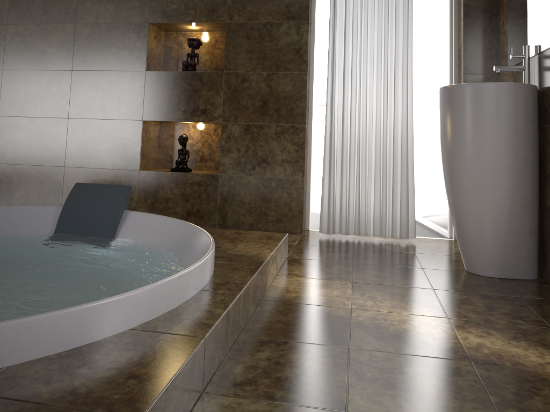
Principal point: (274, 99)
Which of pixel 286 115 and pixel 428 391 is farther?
pixel 286 115

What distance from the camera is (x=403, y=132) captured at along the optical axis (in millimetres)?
2943

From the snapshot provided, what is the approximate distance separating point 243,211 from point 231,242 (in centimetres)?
99

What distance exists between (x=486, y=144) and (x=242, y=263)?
1.22m

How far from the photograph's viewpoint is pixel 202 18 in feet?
10.9

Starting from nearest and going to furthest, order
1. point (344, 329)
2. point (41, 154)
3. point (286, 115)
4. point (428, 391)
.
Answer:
point (428, 391)
point (344, 329)
point (286, 115)
point (41, 154)

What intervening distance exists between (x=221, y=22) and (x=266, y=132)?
0.85 m

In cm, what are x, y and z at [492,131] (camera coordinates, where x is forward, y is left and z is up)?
(211, -99, -15)

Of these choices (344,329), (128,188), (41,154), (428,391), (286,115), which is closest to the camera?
(428,391)

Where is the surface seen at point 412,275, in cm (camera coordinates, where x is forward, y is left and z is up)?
(215, -64, -82)

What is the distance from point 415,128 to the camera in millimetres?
3940

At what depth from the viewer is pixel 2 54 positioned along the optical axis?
358 centimetres

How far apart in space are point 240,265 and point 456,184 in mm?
1125

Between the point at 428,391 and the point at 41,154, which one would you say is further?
the point at 41,154

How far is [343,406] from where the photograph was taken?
105 cm

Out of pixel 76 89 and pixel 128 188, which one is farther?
pixel 76 89

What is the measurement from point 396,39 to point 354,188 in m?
1.00

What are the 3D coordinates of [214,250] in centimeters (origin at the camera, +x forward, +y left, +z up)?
(166, 22, -54)

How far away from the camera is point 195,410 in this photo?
1.01 meters

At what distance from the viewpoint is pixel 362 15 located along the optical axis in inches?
122

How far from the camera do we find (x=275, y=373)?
3.90 feet

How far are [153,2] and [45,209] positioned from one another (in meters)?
1.63

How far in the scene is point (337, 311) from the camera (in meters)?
1.65
